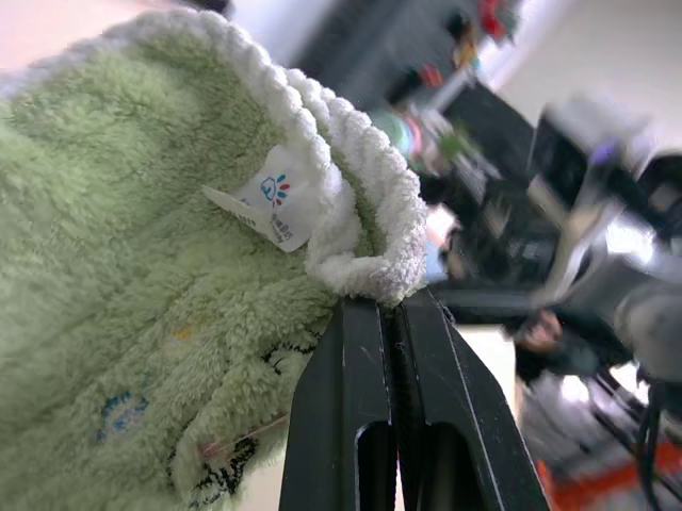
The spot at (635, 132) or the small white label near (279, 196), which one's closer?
Pretty sure it's the small white label near (279, 196).
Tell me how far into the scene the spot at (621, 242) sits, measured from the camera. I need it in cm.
Maybe 21.9 cm.
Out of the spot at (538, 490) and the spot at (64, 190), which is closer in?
The spot at (538, 490) is closest.
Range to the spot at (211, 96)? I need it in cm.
I'd estimate 11.8 cm.
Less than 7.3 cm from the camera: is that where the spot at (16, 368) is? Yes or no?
No.
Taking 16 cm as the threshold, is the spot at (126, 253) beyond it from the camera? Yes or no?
No.
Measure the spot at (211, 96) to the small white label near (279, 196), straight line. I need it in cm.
The distance is about 3.7 cm.
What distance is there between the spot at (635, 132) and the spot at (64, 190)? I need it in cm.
Roughly 19.8 cm.
